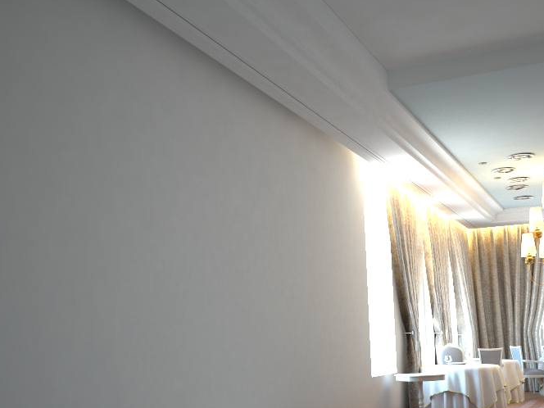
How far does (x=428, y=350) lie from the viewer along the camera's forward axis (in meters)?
14.9

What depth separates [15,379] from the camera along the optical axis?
464 centimetres

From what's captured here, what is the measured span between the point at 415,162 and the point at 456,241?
6.00m

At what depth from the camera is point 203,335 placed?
6.76 m

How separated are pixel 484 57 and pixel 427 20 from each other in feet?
4.06

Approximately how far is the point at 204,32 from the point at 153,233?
1835 mm

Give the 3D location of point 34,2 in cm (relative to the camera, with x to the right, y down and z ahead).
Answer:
(-167, -141, 524)

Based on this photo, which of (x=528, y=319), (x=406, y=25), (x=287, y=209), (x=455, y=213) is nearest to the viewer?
(x=406, y=25)

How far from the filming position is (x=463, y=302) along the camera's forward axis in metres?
16.9

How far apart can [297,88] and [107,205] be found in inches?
119

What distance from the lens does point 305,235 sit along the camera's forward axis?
9240mm

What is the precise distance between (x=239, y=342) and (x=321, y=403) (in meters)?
2.31

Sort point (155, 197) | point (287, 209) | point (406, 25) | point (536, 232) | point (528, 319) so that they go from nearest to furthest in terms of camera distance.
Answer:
point (155, 197) < point (406, 25) < point (287, 209) < point (536, 232) < point (528, 319)

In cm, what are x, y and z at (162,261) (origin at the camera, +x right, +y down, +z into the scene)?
(-95, 50, 630)

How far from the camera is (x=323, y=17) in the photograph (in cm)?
700

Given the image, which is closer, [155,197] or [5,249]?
[5,249]

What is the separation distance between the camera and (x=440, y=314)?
49.0 ft

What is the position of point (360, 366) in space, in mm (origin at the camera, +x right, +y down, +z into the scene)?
(1302, 2403, 10606)

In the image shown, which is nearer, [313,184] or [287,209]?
[287,209]

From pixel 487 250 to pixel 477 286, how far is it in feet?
3.24

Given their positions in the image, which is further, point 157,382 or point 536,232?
point 536,232

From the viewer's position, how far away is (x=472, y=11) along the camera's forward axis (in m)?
7.36

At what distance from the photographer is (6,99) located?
4879mm
